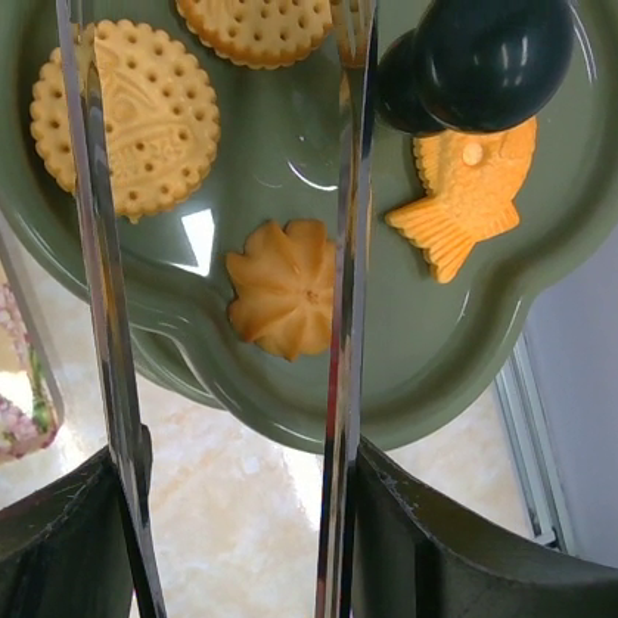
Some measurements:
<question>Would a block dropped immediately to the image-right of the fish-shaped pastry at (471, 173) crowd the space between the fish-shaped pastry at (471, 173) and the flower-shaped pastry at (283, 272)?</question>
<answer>no</answer>
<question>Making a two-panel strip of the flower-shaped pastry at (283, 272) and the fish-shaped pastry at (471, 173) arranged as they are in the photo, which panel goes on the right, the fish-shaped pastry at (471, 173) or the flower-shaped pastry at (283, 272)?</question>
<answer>the fish-shaped pastry</answer>
